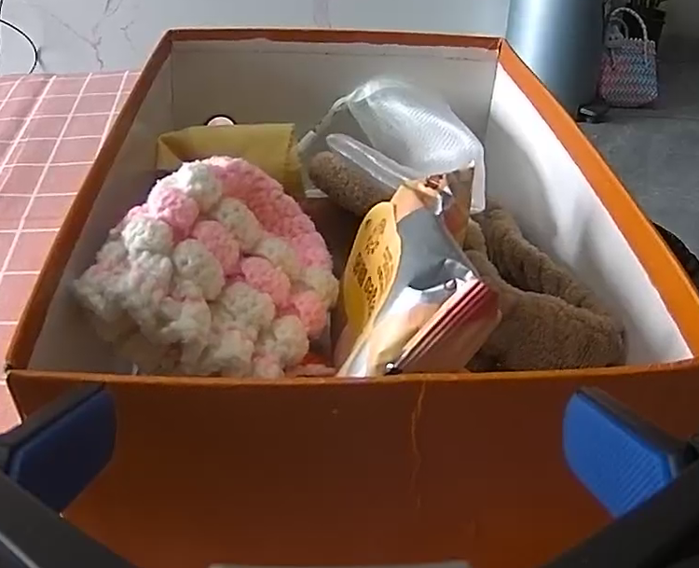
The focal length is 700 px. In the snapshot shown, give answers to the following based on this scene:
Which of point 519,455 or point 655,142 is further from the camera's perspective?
point 655,142

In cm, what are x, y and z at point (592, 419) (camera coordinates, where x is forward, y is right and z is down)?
(12.9, 4.7, 2.7)

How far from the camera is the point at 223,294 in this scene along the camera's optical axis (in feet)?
0.785

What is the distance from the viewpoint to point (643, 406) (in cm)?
19.7

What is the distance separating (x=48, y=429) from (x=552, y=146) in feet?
0.958

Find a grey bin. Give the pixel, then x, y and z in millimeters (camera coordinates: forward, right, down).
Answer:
[559,9], at (1408, 467, -598)

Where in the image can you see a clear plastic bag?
[410, 131]

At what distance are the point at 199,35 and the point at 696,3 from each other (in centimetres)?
208.9

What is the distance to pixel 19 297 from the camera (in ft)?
1.200

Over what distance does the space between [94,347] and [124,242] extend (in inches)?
1.47

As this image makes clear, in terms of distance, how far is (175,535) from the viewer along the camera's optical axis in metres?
0.213

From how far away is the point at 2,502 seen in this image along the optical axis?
0.077 m

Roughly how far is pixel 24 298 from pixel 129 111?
0.132 m

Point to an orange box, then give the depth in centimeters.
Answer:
(354, 438), 19.0 centimeters

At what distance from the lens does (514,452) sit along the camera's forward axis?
198 millimetres

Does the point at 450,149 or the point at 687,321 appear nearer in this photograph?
the point at 687,321

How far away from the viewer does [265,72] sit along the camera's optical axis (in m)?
0.411

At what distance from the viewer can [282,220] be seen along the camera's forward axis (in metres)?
0.277

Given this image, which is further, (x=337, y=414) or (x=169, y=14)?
(x=169, y=14)

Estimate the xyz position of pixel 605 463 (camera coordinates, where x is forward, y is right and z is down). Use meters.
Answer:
(0.122, 0.048, 0.034)
